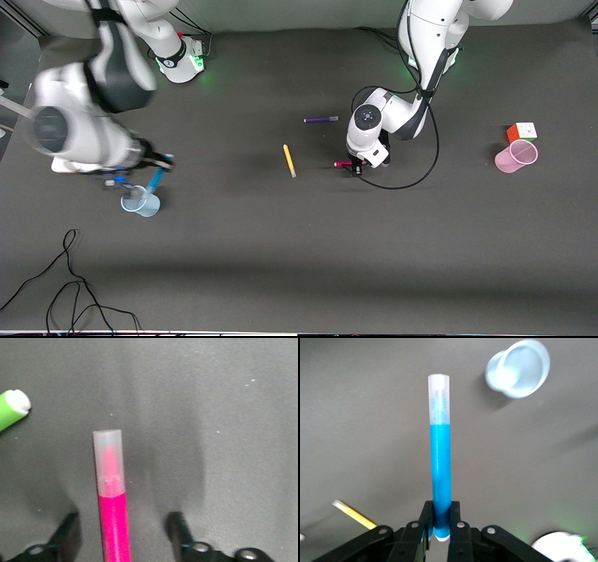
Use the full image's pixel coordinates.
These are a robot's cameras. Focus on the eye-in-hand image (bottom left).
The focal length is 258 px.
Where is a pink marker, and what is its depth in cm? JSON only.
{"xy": [112, 523], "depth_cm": 14.0}
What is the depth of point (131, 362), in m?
0.140
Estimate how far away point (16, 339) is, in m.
0.139
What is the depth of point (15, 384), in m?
0.142
